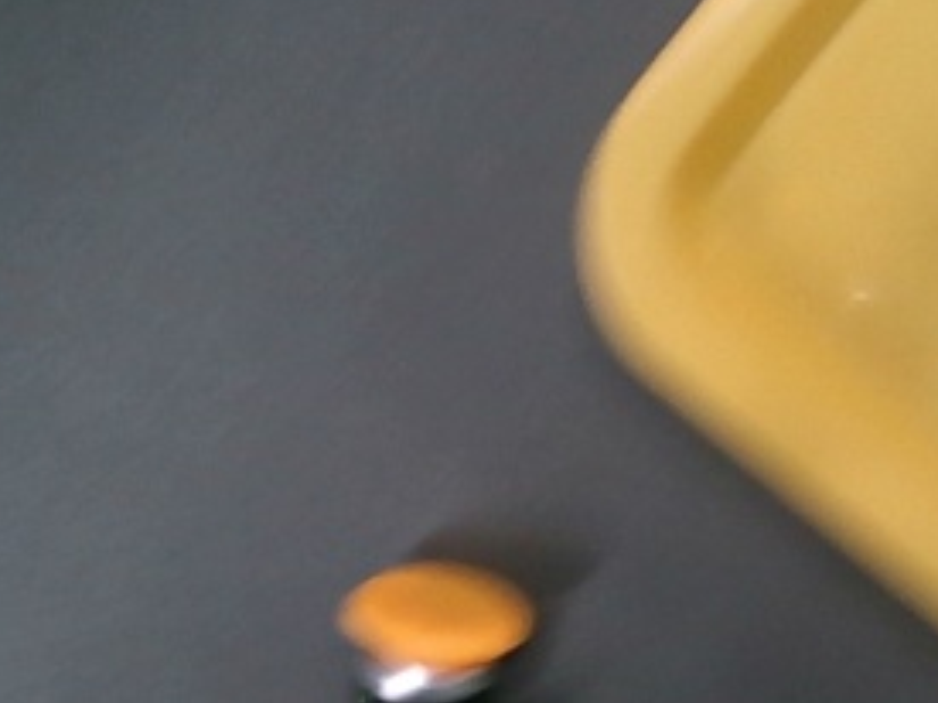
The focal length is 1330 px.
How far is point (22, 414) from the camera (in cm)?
30.5
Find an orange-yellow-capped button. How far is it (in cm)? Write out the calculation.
Pixel: (451, 619)
Endpoints: (343, 606), (529, 626)
Apparent span = √((529 - 343)² + (626 - 606)²) = 187 px
True span ≈ 4.1 cm
Depth = focal length · true span / apparent span = 1330 · 4.1 / 187 = 29.2 cm
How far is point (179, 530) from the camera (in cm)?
31.0
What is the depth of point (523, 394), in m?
0.292
